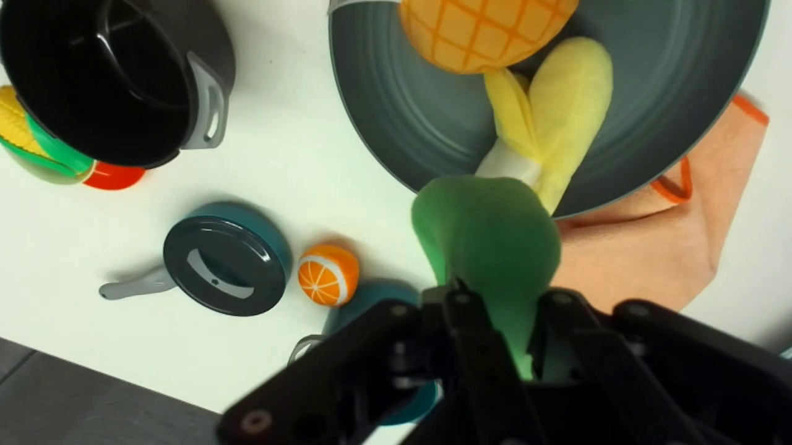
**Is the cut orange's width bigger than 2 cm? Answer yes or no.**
Yes

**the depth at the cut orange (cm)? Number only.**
38.7

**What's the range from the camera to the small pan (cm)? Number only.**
40.4

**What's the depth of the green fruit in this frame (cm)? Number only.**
15.4

